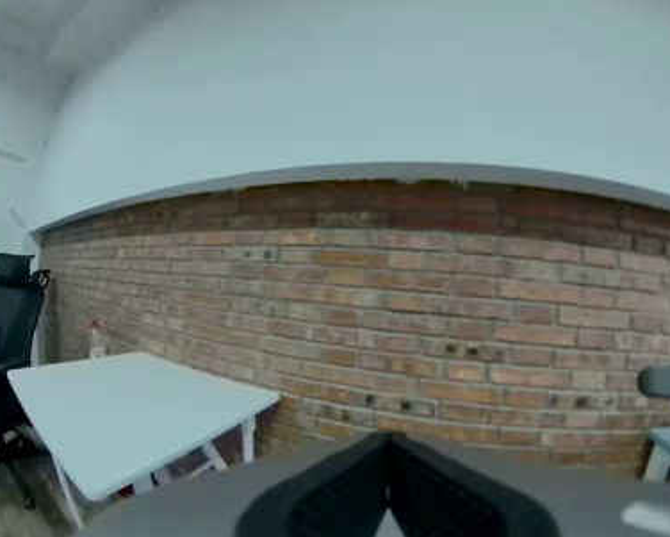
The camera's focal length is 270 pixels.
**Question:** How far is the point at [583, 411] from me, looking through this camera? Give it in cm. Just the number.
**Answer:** 49

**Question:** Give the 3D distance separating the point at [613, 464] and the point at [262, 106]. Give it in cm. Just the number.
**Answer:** 162

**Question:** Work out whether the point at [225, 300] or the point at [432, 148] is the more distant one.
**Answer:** point at [225, 300]

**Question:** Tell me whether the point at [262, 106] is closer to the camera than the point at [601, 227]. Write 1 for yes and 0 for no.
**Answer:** 0

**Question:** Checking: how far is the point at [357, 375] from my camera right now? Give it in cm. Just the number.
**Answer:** 75

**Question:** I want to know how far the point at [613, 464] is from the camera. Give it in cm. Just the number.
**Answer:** 41

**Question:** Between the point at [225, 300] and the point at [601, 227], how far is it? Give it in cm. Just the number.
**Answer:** 125

